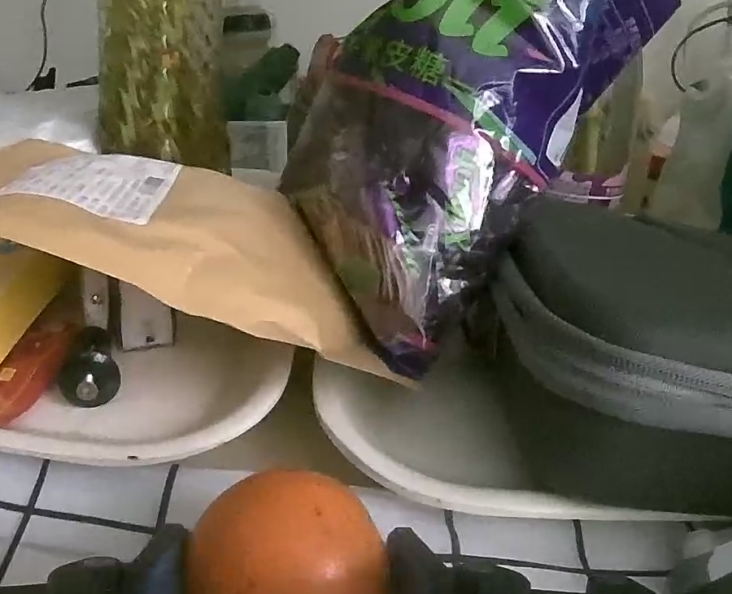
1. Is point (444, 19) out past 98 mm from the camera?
Yes
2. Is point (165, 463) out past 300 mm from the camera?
No
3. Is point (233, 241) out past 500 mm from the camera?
No
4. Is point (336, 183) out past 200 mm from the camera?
Yes
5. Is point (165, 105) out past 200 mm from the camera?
Yes
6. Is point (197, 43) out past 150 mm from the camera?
Yes
